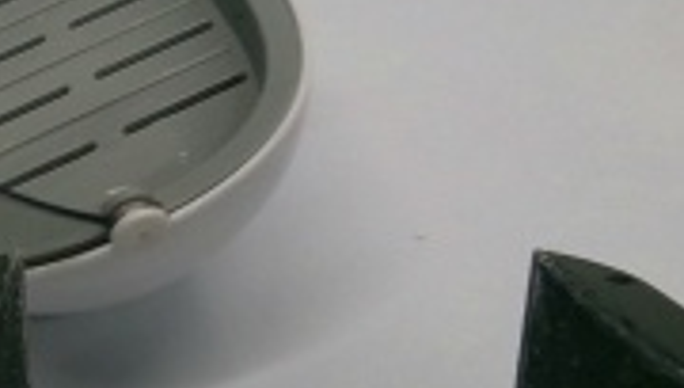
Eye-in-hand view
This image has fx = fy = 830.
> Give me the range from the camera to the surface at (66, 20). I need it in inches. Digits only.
6.8
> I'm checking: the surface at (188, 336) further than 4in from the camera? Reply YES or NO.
YES
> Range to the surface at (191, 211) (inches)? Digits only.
5.2
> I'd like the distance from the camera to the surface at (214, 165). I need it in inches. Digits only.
5.3
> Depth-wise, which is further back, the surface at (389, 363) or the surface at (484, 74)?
surface at (484, 74)
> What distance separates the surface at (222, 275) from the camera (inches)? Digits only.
7.2
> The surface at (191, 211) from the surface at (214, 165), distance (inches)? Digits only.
0.3
